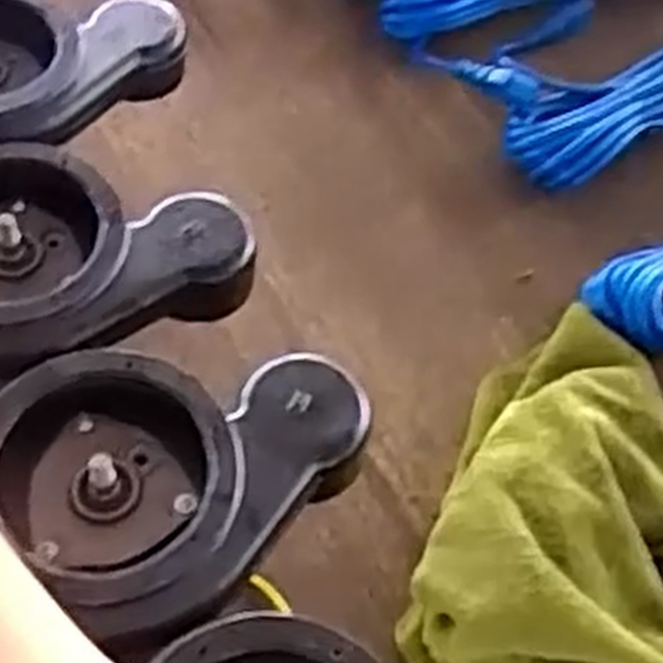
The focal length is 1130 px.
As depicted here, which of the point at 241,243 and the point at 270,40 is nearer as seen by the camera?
the point at 241,243

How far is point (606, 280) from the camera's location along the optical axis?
73.0 centimetres

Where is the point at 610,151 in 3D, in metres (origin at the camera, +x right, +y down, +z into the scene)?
(0.197, -0.127, 0.810)

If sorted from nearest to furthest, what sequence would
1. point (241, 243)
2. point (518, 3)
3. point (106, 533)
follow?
point (106, 533) < point (241, 243) < point (518, 3)

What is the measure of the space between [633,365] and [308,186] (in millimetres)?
259

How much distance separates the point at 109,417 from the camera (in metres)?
0.49

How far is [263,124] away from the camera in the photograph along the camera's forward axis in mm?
816

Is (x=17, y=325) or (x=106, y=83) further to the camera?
(x=106, y=83)

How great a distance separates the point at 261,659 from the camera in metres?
0.42

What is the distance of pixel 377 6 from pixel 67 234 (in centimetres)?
43.6

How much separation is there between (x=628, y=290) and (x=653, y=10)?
1.091 ft

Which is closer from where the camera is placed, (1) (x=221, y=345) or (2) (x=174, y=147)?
(1) (x=221, y=345)

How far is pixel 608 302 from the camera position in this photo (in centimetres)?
71.3

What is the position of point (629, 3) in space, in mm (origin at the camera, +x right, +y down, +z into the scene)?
(245, -269, 930)

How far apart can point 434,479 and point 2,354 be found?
288mm

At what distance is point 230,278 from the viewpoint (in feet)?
1.72

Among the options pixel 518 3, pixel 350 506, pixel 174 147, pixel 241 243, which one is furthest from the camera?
pixel 518 3

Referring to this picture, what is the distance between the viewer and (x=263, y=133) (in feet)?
2.67

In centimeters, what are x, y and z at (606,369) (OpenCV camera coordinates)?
(16.4, 2.2, 69.8)

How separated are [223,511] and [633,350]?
34.8cm

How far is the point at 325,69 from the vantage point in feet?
2.78

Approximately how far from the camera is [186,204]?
0.53 metres

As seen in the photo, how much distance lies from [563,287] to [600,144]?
11.6 cm
